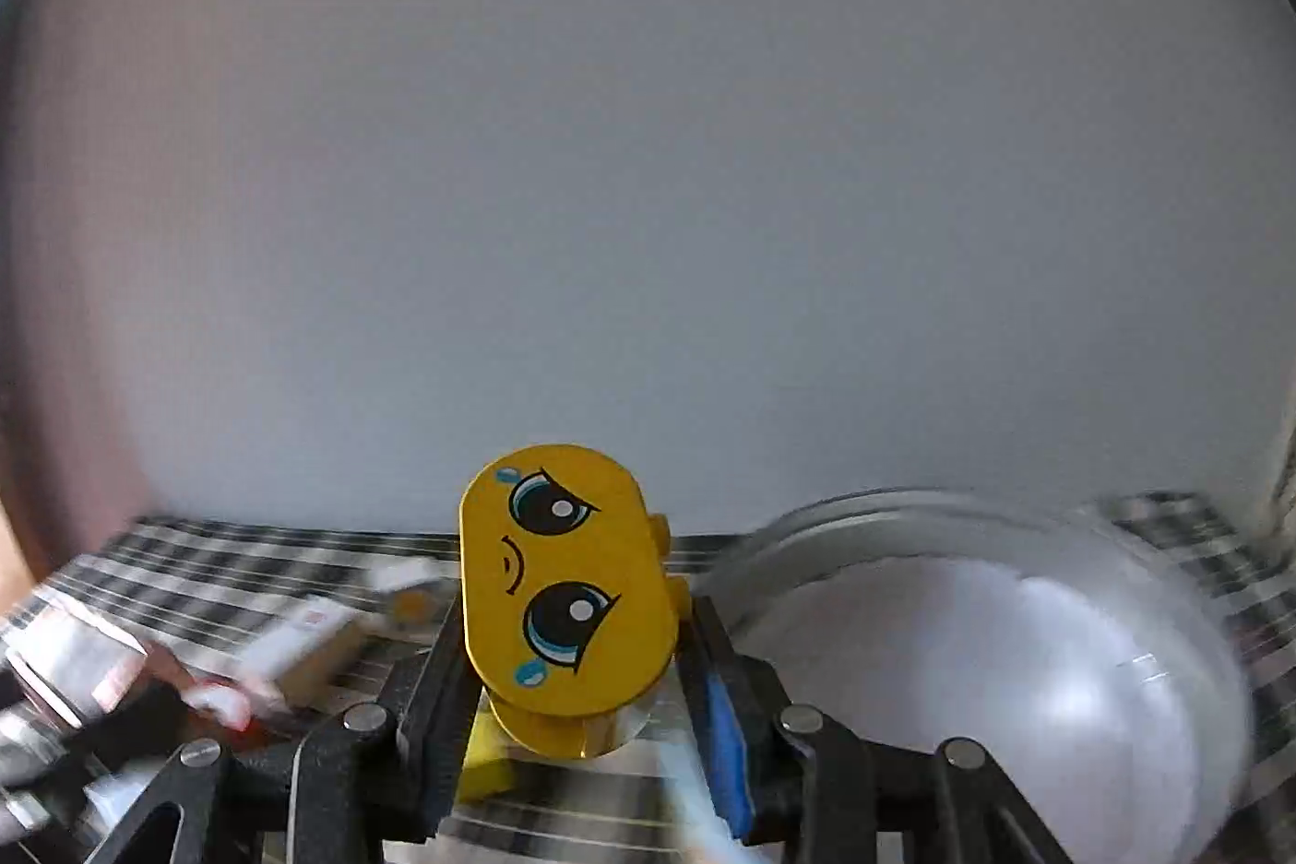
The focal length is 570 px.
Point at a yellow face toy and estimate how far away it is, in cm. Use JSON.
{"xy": [574, 609], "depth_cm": 9.8}
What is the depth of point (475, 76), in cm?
30.8
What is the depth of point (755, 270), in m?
0.324
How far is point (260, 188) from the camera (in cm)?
37.4
